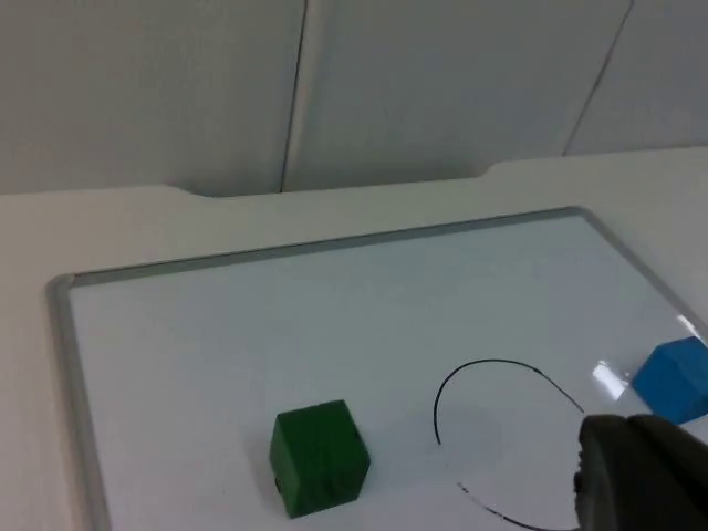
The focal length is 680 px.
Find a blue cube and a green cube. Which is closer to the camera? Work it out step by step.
Blue cube: pixel (669, 382), depth ≈ 56.2 cm
Green cube: pixel (321, 461), depth ≈ 41.3 cm
Comparison: 41.3 < 56.2
Closer to the camera: green cube
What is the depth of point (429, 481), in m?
0.482
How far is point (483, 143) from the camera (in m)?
0.839
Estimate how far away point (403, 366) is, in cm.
55.8
